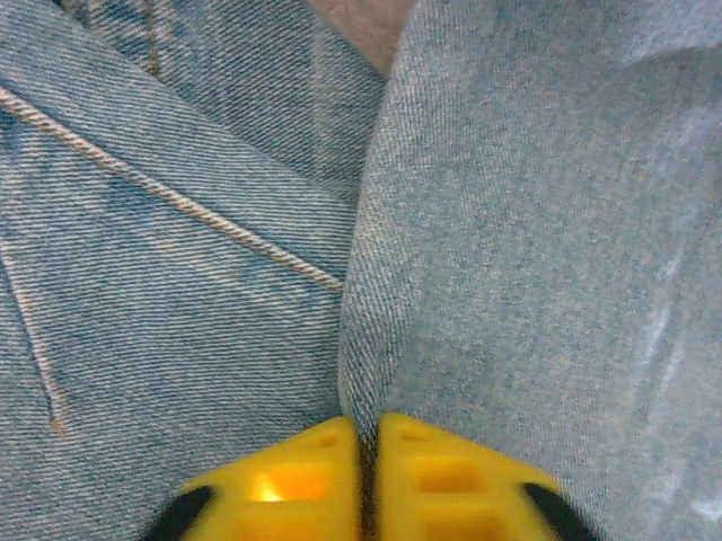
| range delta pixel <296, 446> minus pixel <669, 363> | -50 millimeters |
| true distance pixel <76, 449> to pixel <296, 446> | 55 millimeters |
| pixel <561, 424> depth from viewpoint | 119 millimeters |
